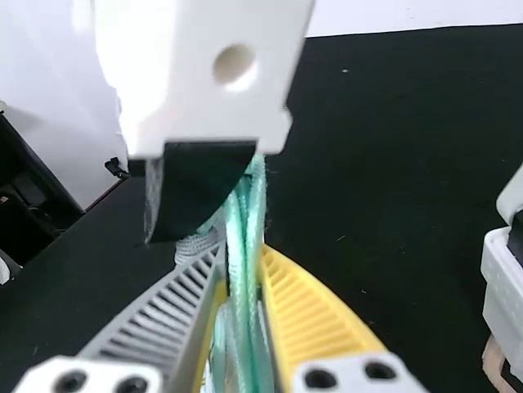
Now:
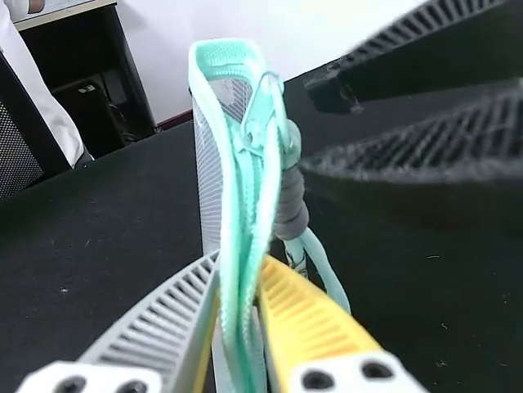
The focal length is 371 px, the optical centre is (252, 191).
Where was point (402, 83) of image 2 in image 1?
moved
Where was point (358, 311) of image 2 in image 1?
hidden
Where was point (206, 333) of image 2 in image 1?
on the gripper
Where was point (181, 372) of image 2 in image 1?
on the gripper
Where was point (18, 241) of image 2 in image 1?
out of view
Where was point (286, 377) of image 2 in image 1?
on the gripper
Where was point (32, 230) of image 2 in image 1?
out of view
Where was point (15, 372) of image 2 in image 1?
out of view
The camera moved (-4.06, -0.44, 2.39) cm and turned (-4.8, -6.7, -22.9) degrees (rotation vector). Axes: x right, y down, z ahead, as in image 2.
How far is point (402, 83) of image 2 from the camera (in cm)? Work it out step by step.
Match in image 1: it moved, so can't triangulate
Depth by eye ≈ 11.0 cm
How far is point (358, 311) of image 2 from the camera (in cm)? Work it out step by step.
Match in image 1: hidden, so can't triangulate
Depth by eye ≈ 28.2 cm
